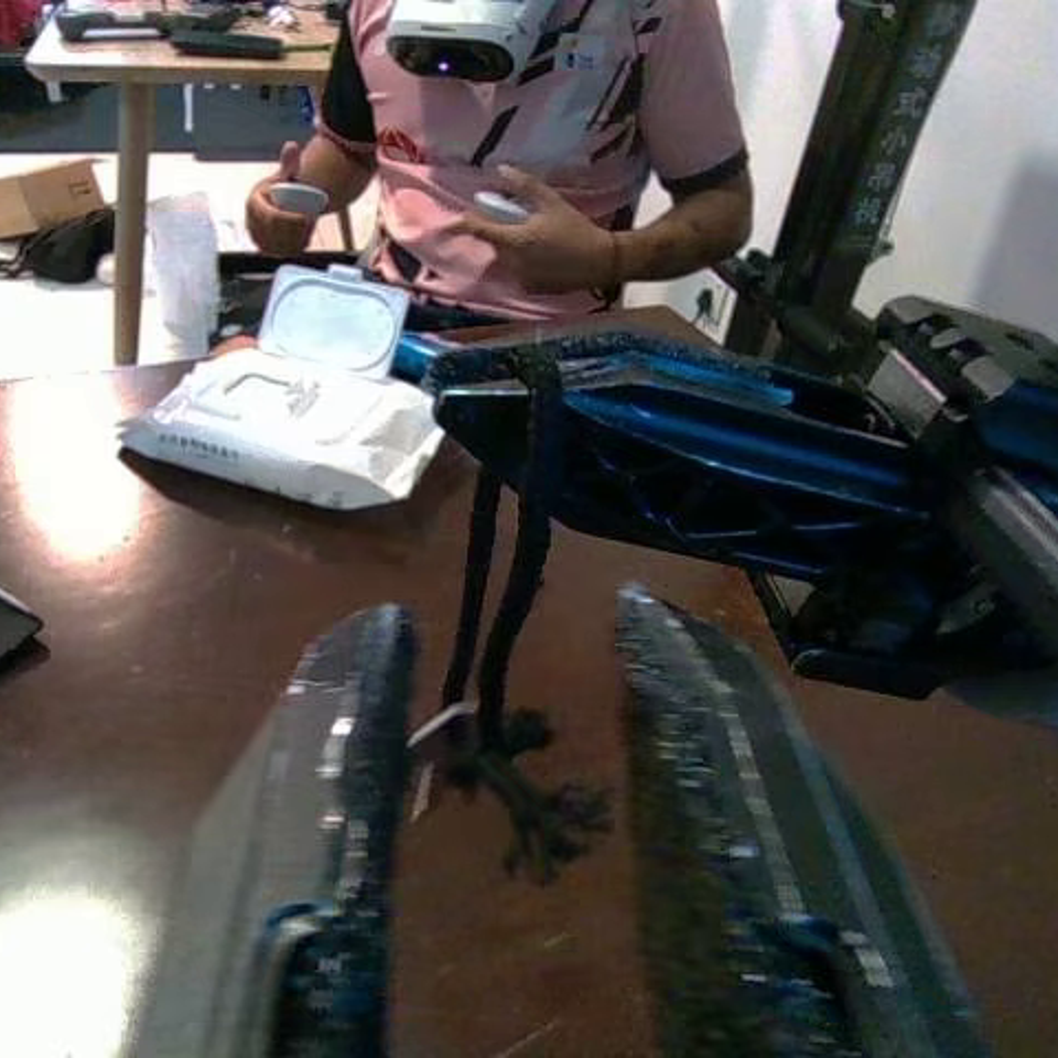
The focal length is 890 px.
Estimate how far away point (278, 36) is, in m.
1.17
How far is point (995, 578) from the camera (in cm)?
13.6
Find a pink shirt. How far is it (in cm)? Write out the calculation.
Position in the image: (620, 98)
Edges: (375, 158), (743, 158)
Apparent size = 743 - 375 = 368 px
True size ~ 37.8 cm
Distance from the camera = focal length * true size / apparent size = 890 * 37.8 / 368 = 91.4 cm
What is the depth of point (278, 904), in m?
0.06
